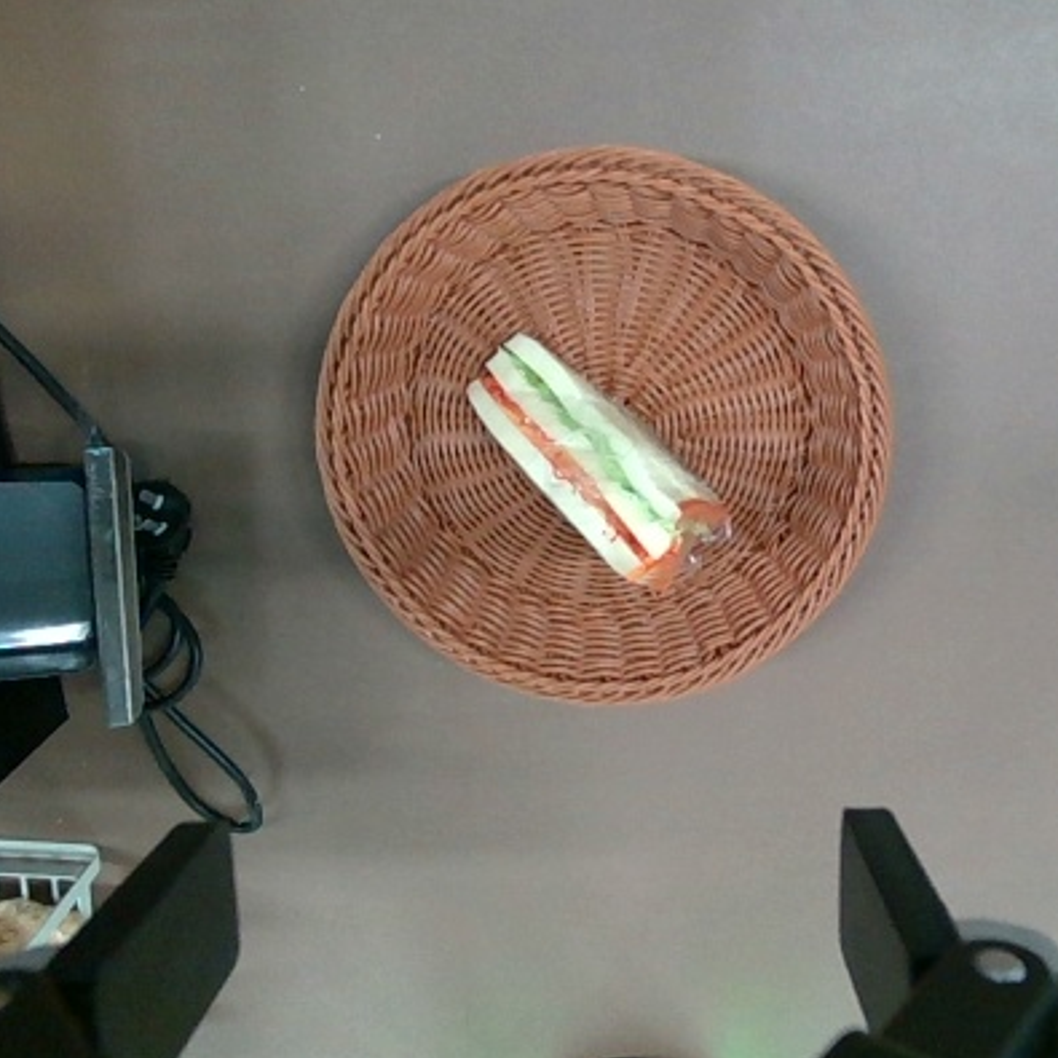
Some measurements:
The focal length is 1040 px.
> To bring the sandwich to the basket at (429, 523), should the robot move it toward the left or the right side of the image?
left
> At a 0.45 m opening, is the basket at (429, 523) narrow enough for the gripper fingers? (yes/no)
yes
